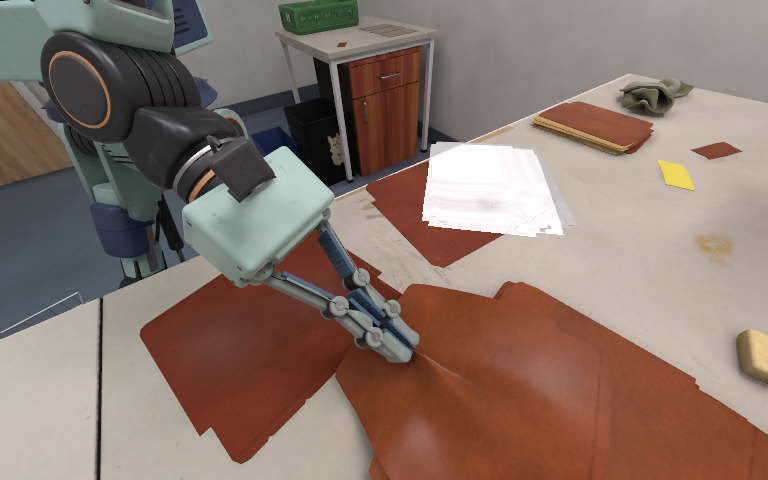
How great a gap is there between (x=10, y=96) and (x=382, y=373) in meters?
2.958

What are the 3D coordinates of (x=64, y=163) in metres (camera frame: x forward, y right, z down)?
(2.109, -2.335, -0.559)

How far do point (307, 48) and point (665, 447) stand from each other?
70.95 inches

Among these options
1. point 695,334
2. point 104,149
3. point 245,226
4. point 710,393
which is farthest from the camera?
point 104,149

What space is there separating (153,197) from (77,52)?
1.997ft

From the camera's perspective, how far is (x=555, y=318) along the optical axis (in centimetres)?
31.3

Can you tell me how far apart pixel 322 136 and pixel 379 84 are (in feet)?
1.374

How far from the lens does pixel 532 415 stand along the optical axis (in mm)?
243

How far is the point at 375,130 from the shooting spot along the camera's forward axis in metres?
1.729

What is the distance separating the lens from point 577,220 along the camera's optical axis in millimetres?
450

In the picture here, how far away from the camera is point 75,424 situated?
28.0 centimetres

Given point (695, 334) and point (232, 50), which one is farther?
point (232, 50)

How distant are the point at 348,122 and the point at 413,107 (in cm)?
43.6

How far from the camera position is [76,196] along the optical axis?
6.160ft

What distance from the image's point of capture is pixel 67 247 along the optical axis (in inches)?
60.80

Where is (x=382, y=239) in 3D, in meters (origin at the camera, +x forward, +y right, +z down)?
(0.438, -0.002, -0.001)

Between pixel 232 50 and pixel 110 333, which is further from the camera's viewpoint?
pixel 232 50

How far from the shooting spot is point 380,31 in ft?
5.241

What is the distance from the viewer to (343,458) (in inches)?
9.94

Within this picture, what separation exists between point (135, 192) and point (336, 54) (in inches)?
43.05

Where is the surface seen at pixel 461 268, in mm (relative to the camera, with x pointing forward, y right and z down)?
(393, 106, 39)

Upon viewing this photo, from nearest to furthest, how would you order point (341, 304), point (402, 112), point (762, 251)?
1. point (341, 304)
2. point (762, 251)
3. point (402, 112)
